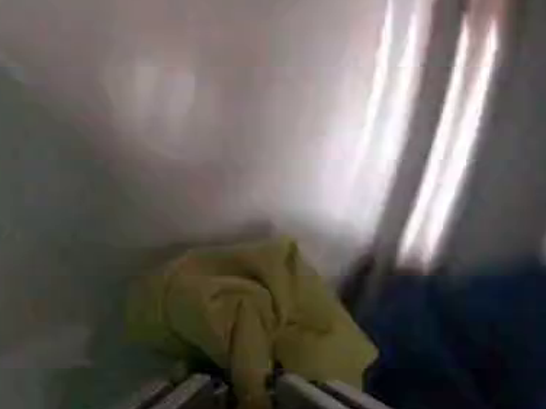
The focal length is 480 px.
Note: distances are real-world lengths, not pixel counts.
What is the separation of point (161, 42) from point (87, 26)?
2.6 cm

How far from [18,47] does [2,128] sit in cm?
2.6

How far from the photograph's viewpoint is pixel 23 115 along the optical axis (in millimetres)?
149

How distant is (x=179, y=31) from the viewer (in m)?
0.17

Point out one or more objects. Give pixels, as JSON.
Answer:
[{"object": "clothes", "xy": [247, 306]}]

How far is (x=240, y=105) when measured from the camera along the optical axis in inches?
7.40

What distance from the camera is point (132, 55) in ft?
0.53

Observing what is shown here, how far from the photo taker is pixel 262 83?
190 mm

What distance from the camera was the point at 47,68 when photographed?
0.486ft

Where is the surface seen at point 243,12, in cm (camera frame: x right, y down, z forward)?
(-1.1, -7.0, 17.7)

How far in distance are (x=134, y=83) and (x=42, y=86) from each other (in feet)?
0.10

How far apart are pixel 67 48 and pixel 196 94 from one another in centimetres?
4.8

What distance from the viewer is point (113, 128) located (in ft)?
0.54

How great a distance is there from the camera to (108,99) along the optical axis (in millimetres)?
161

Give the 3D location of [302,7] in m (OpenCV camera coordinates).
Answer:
(0.011, -0.075, 0.189)
